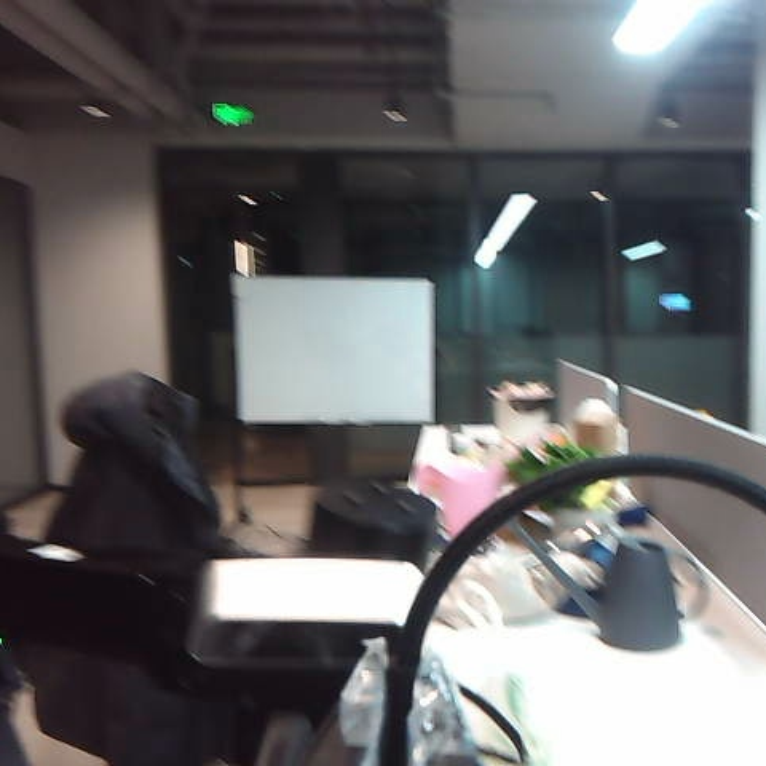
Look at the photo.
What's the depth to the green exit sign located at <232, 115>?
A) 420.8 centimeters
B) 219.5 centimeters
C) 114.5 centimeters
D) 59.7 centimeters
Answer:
A)
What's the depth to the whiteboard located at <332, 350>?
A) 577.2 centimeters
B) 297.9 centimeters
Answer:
B)
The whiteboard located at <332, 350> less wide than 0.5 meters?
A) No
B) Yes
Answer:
A)
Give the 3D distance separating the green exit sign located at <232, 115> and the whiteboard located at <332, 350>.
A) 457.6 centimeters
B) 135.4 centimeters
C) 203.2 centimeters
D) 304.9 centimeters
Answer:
C)
